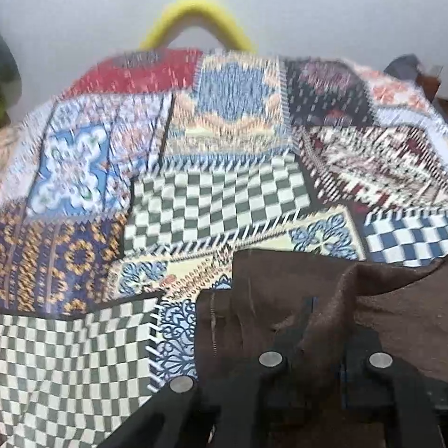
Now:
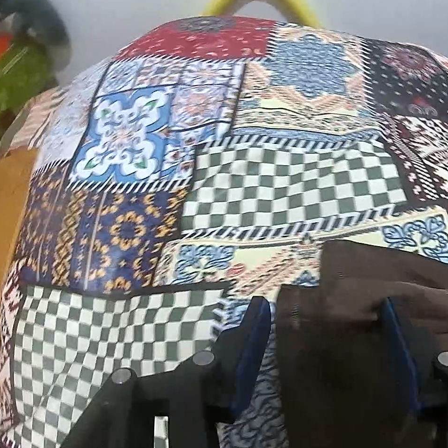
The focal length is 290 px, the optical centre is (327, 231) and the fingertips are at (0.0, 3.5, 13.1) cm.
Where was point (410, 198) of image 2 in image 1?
[313, 202]
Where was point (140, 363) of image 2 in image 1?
[98, 370]
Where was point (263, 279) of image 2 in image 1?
[189, 285]
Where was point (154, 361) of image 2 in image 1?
[108, 366]
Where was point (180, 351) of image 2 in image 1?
[127, 354]
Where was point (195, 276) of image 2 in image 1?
[136, 289]
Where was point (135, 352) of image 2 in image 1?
[93, 361]
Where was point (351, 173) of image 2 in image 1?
[263, 187]
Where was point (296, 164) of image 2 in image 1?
[217, 183]
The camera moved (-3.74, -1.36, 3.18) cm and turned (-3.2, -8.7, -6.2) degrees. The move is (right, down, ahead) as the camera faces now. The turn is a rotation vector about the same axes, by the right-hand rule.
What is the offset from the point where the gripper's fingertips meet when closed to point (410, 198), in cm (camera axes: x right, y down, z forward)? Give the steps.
Match in image 1: (313, 202)
Lens distortion: small
Without the rotation = (313, 202) rotated by (3.2, 8.7, 6.2) degrees = (361, 186)
Parallax in x = 361 - 410 = -49 px
Pixels from centre = 361 - 327 = 34 px
Depth = (focal length * move right - pixels from centre * move ahead) / parallax = (290 * (-3.74) - 34 * 3.18) / (-49) = (-1084.6 - 108.12) / (-49) = -1192.72 / (-49) = 24.3 cm
Right of the camera = (x - centre x) * depth / focal length = (410 - 327) * 24.3 / 290 = 7.0 cm
Down from the camera = (y - centre y) * depth / focal length = (198 - 231) * 24.3 / 290 = -2.8 cm
From the fingertips = (right, down, depth) - fingertips = (7.0, -2.8, 24.3) - (0.0, 3.5, 13.1) = (7.0, -6.3, 11.2) cm
Between the fingers? no
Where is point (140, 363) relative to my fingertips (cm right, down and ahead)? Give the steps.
Match in image 1: (98, 370)
Lens distortion: too large to triangulate
Depth by eye ≈ 17.4 cm
Right of the camera ≈ -14.6 cm
Down from the camera ≈ 10.3 cm
From the fingertips = (right, down, depth) - fingertips = (-14.6, 10.3, 17.4) - (0.0, 3.5, 13.1) = (-14.6, 6.8, 4.3) cm
Between the fingers? no
